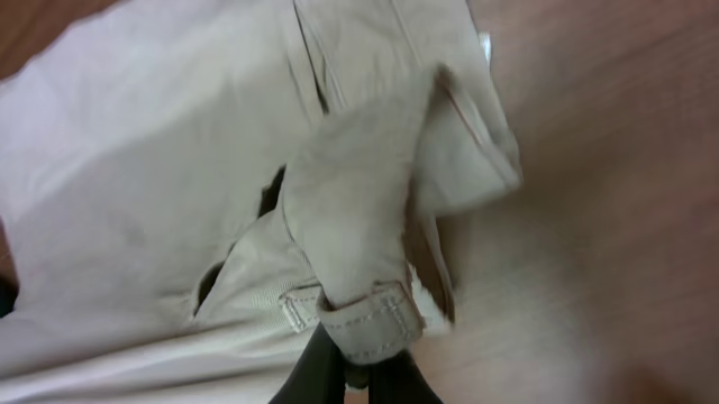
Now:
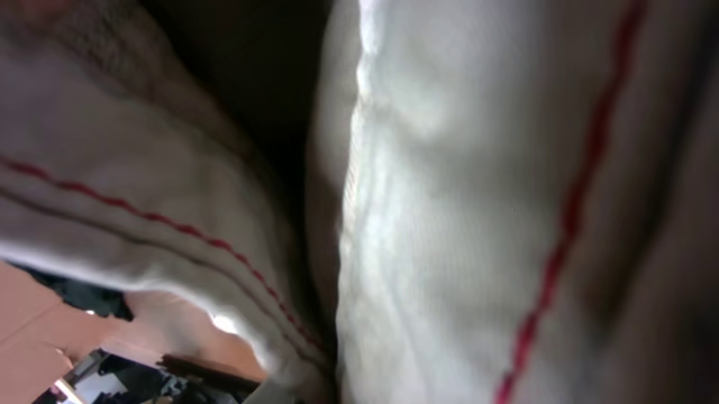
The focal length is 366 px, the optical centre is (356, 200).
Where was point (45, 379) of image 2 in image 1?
out of view
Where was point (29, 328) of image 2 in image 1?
out of view
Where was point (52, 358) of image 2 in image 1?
out of view
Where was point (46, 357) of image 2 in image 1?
out of view
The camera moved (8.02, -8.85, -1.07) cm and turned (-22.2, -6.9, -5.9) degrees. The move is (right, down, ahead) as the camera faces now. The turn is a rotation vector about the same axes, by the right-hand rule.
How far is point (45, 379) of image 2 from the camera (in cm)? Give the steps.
Same point in image 1: out of view, so can't triangulate
Depth by eye ≈ 87.6 cm
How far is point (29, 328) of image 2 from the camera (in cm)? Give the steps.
Same point in image 1: out of view, so can't triangulate
Depth by eye ≈ 85.3 cm
